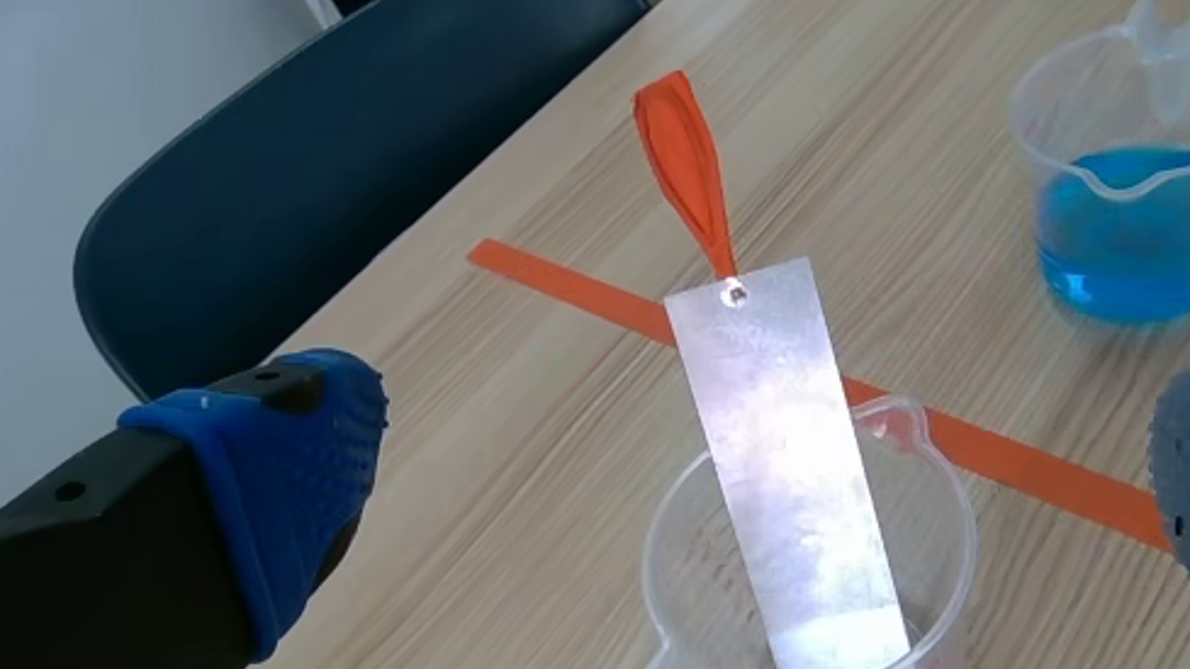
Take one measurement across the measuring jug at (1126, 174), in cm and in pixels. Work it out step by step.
True span ≈ 11.2 cm
Edge pixels: (1078, 306), (1182, 26)
Span in pixels = sqrt((1182 - 1078)^2 + (306 - 26)^2) = 299 px
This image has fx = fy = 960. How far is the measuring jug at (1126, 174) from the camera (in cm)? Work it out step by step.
Distance from the camera = focal length * true span / span in pixels = 960 * 11.2 / 299 = 36.0 cm
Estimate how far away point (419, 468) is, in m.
0.461
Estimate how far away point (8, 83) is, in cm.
118.5
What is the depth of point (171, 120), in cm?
142.4
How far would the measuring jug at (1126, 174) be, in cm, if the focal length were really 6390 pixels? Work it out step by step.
Distance from the camera = focal length * true span / span in pixels = 6390 * 11.2 / 299 = 239.4 cm
